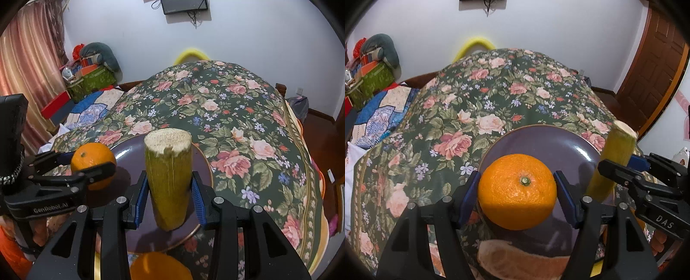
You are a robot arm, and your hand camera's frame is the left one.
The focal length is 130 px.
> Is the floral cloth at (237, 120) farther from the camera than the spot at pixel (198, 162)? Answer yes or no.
yes
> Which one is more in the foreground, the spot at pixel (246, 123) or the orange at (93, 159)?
the orange at (93, 159)
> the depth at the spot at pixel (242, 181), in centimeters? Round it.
16 centimeters
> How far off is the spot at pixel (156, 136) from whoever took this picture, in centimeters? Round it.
10 centimeters
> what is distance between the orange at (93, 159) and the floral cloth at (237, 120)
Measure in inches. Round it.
11 inches
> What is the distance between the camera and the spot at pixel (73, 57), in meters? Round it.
1.27 meters
